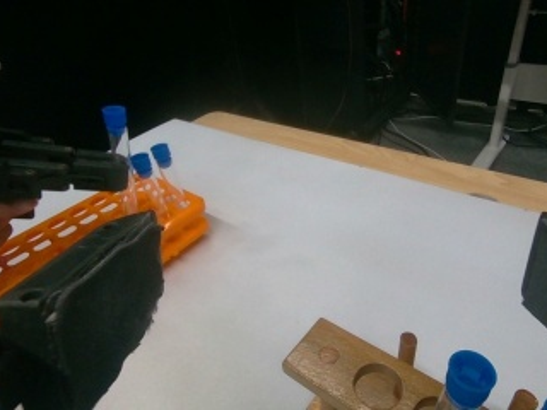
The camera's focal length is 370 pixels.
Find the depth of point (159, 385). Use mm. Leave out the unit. 283
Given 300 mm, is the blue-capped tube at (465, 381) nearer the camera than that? yes
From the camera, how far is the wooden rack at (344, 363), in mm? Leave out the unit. 182
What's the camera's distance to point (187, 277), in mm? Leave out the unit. 371
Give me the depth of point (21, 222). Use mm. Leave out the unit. 491
